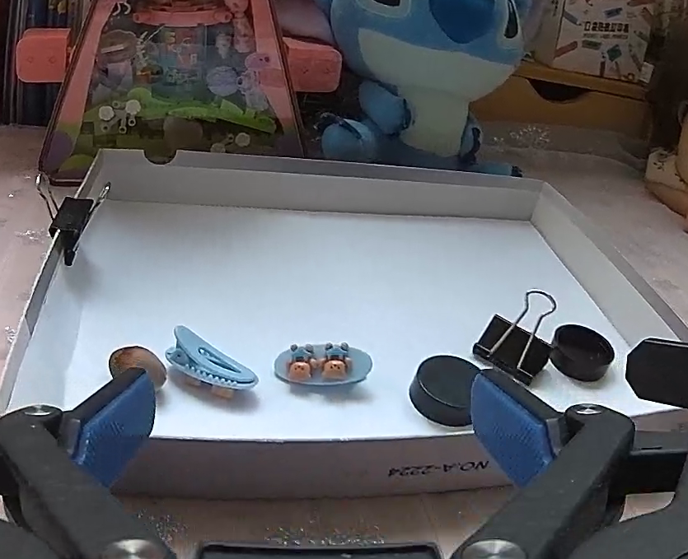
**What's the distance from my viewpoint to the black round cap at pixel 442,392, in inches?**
9.7in

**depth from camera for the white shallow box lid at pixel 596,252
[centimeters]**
35.4cm

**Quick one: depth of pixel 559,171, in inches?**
20.9in

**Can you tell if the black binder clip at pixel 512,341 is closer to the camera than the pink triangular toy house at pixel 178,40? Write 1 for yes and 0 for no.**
1

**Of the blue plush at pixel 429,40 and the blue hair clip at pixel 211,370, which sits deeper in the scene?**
the blue plush

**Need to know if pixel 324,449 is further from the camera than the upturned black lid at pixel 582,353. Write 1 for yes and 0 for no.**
0

